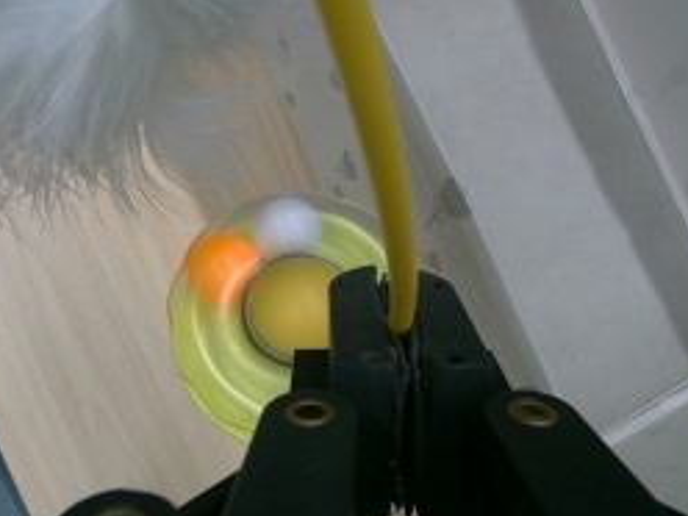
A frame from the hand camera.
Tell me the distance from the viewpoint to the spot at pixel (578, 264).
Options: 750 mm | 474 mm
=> 474 mm
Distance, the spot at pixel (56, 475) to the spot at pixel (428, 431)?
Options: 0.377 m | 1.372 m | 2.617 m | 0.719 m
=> 0.377 m
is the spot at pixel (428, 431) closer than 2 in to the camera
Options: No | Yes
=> No
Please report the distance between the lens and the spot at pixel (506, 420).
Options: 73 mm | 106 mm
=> 73 mm
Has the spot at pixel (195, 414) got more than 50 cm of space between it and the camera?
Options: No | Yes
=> No
